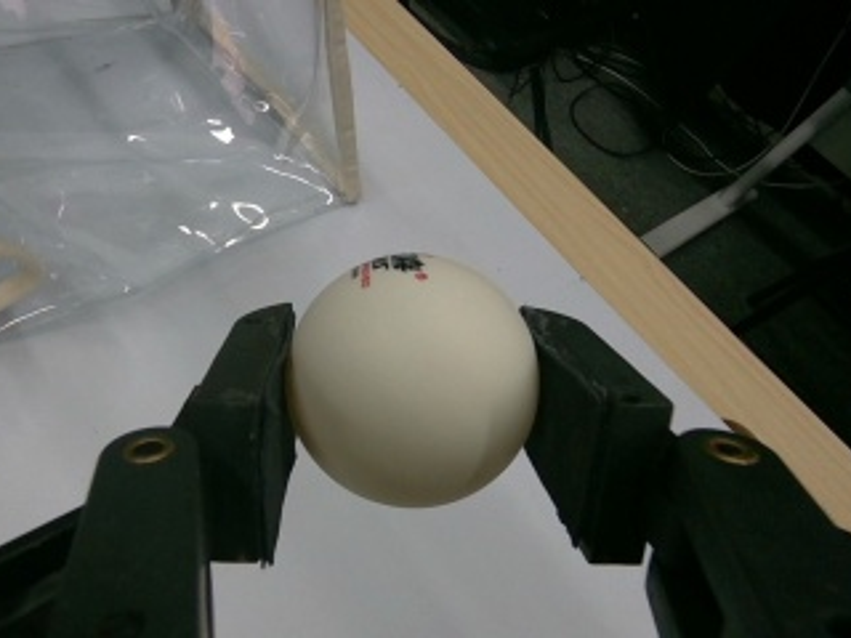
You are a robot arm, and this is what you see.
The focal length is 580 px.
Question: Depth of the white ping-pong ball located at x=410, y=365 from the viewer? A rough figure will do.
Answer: 8cm.

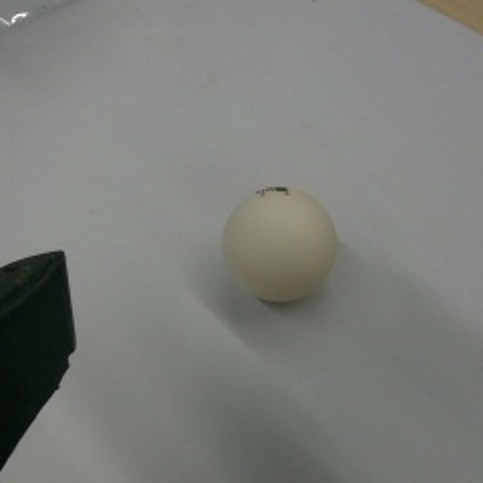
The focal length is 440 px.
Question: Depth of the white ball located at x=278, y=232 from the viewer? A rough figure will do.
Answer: 14cm.

